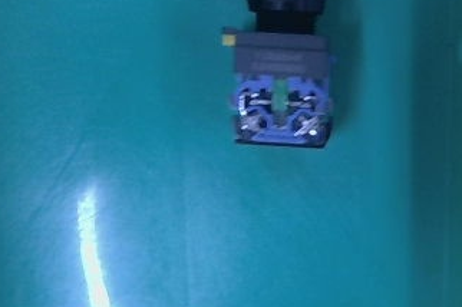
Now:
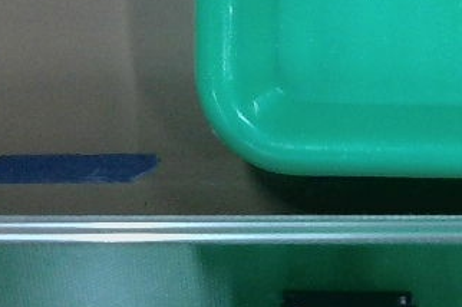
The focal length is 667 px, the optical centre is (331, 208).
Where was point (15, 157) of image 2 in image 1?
out of view
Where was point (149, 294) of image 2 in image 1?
out of view
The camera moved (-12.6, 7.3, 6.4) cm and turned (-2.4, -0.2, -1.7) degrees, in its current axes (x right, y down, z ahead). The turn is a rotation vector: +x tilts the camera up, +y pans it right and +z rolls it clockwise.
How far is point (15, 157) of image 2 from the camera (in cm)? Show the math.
Same point in image 1: out of view, so can't triangulate
Depth ≈ 22.5 cm
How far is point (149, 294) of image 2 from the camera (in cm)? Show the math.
Same point in image 1: out of view, so can't triangulate
Depth ≈ 16.4 cm
